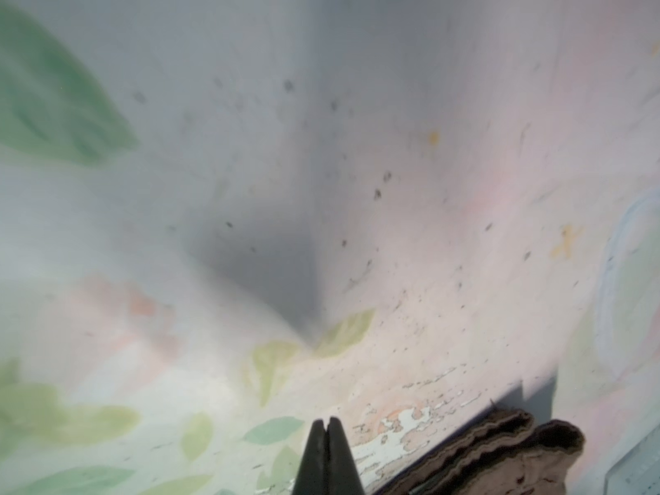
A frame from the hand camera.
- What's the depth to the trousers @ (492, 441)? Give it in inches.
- 7.3 in
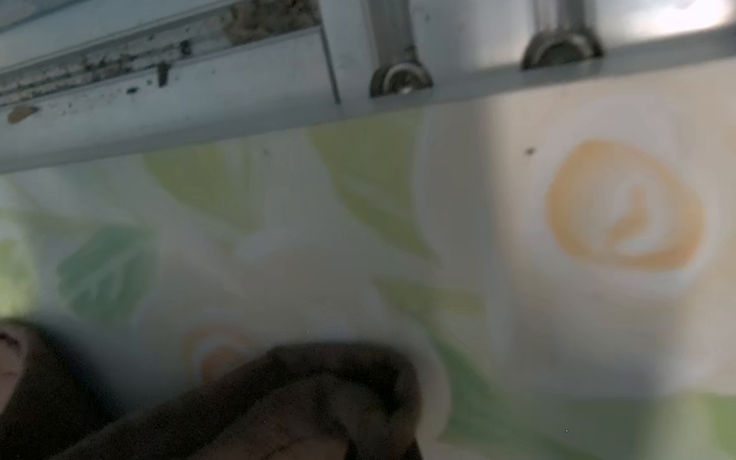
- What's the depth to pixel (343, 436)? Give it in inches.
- 3.9 in
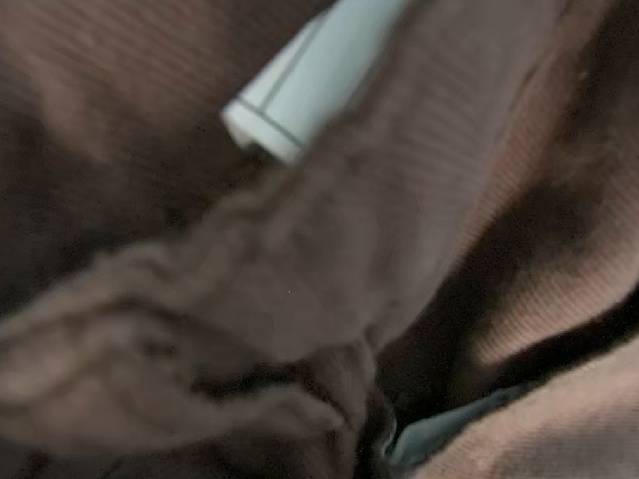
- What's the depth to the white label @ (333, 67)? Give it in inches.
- 2.6 in
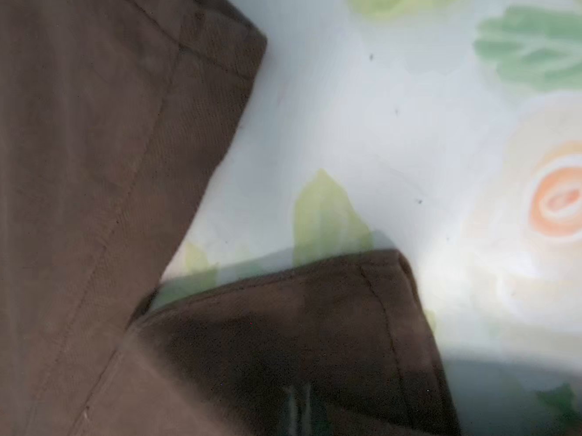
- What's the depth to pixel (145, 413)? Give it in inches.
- 5.8 in
